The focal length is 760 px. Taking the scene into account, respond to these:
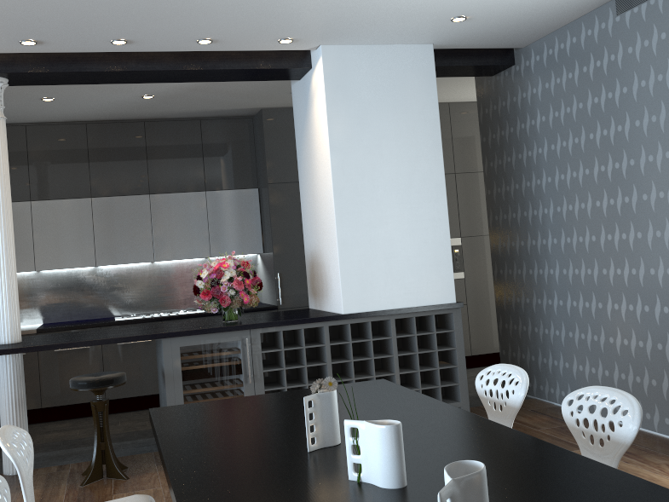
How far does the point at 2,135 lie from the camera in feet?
17.9

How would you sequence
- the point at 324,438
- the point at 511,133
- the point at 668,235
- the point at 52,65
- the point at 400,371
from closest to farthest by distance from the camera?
the point at 324,438, the point at 668,235, the point at 52,65, the point at 400,371, the point at 511,133

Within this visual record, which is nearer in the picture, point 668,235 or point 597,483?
point 597,483

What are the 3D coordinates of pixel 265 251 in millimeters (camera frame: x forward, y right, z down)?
(8262, -758, 9)

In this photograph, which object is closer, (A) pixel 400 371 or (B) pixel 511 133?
(A) pixel 400 371

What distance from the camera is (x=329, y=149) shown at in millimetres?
5737

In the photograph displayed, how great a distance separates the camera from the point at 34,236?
7598mm

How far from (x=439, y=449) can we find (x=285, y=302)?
5.47 m

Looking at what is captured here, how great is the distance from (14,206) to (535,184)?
5077 mm

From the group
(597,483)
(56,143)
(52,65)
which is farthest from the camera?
(56,143)

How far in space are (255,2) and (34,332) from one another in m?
4.19

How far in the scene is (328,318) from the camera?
18.7 feet

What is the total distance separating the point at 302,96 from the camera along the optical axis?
20.8ft

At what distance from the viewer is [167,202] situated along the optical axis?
8.00m

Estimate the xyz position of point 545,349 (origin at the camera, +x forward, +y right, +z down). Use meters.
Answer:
(6.47, 1.77, 0.83)

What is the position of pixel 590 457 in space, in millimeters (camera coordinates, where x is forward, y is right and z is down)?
(2794, 919, 741)

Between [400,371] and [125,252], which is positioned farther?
[125,252]

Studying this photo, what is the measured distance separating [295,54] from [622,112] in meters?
2.48

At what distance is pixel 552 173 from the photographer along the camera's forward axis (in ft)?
20.2

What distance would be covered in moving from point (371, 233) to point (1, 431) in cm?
347

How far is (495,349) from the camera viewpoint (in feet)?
28.2

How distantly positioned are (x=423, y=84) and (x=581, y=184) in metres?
1.43

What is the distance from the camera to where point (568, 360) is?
6.17 m
